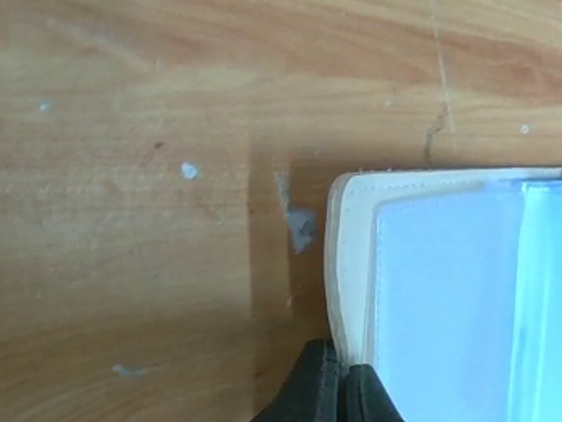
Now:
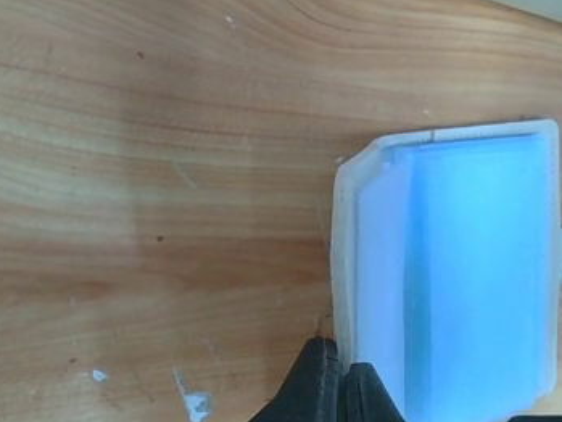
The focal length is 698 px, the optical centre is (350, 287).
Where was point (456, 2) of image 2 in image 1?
out of view
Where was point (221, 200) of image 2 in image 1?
out of view
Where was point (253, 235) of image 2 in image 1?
[362, 11]
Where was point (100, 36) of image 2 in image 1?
out of view
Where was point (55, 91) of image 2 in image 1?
out of view
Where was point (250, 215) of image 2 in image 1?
out of view
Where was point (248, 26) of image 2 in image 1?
out of view
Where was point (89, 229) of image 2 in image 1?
out of view
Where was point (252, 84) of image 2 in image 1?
out of view
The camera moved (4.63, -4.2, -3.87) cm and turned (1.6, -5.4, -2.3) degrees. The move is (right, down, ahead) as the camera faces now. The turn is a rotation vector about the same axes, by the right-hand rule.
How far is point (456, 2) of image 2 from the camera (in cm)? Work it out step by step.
In image 1: out of view, so can't triangulate
Depth by eye ≈ 21.8 cm
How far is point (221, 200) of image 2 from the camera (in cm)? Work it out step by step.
In image 1: out of view, so can't triangulate
Depth by eye ≈ 18.5 cm
